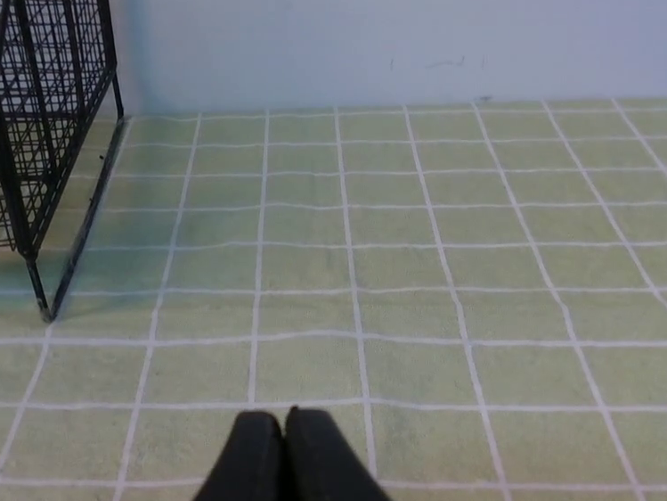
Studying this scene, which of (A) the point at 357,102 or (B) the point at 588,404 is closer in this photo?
(B) the point at 588,404

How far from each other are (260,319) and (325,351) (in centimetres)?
4.0

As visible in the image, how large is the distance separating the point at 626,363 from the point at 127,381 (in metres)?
0.237

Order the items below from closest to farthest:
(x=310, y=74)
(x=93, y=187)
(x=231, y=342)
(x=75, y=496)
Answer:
(x=75, y=496) < (x=231, y=342) < (x=93, y=187) < (x=310, y=74)

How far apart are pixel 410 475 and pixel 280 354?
90 millimetres

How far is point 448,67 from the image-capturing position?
0.641 m

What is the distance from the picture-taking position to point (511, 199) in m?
0.531

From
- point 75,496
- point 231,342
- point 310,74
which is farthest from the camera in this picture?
point 310,74

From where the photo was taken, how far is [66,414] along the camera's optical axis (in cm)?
34.8

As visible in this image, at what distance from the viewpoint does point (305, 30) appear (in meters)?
0.610

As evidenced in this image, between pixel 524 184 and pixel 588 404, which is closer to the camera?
pixel 588 404

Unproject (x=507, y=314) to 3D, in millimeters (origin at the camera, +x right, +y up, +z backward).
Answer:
(89, -33, -430)

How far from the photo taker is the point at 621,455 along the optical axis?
0.107m

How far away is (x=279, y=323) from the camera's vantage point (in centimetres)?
41.2

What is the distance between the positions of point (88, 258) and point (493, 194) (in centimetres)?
25.9

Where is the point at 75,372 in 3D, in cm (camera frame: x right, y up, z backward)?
(-12.2, -5.8, -37.0)

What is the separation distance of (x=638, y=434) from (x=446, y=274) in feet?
0.431

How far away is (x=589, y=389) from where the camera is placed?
388mm

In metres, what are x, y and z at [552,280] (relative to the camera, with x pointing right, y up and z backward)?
(0.118, -0.016, -0.458)

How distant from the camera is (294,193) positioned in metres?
0.526

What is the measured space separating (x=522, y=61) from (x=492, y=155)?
0.357ft

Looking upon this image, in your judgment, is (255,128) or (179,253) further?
(255,128)

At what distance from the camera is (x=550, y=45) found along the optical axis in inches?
25.12
